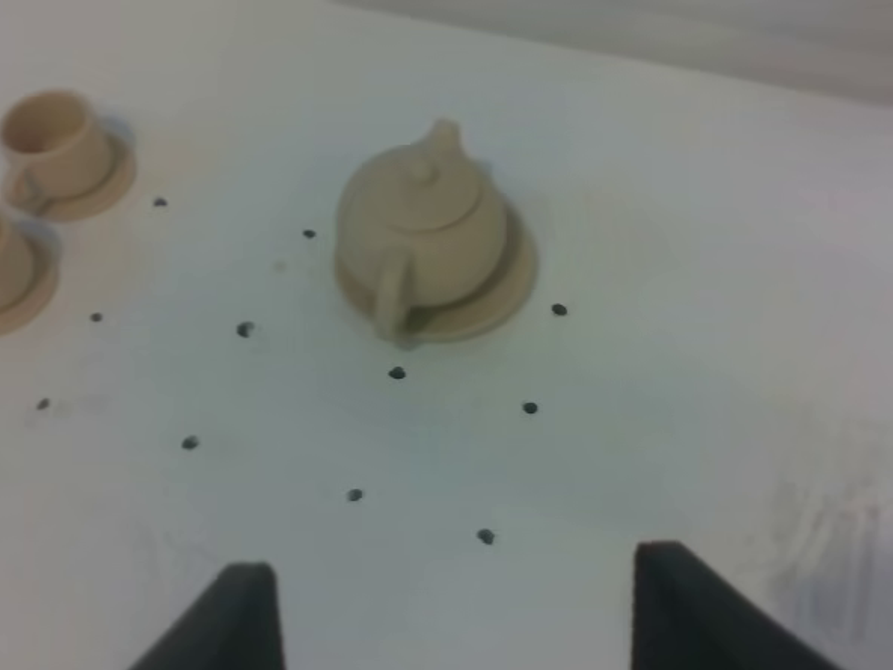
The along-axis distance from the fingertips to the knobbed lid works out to 34.4 centimetres.
